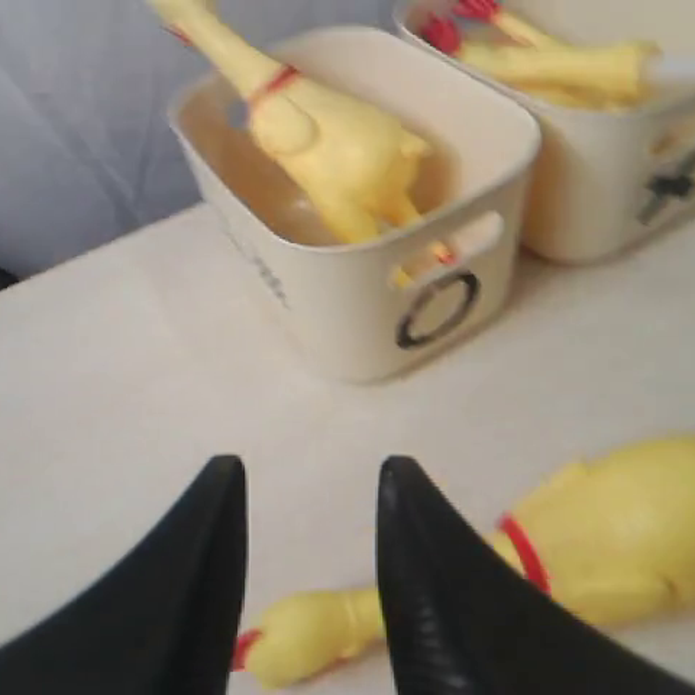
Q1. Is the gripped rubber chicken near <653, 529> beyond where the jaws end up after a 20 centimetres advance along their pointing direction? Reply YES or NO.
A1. NO.

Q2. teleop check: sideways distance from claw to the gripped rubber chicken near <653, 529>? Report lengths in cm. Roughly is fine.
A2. Right by 15 centimetres.

